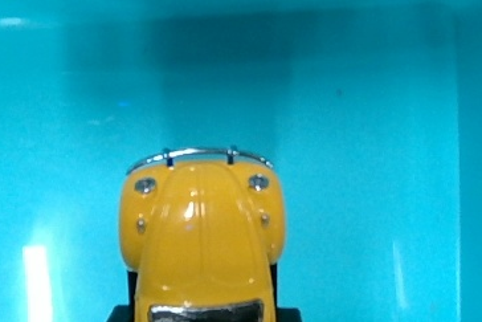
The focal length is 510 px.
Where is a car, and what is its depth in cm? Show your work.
Position in the image: (203, 217)
Endpoints: (134, 307), (276, 307)
Size in pixels = 276 - 134 = 142 px
Actual size ≈ 3.9 cm
Distance = focal length * actual size / size in pixels = 510 * 3.9 / 142 = 14.0 cm
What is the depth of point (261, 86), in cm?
25.3
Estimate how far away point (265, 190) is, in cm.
15.1
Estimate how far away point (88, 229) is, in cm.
24.5
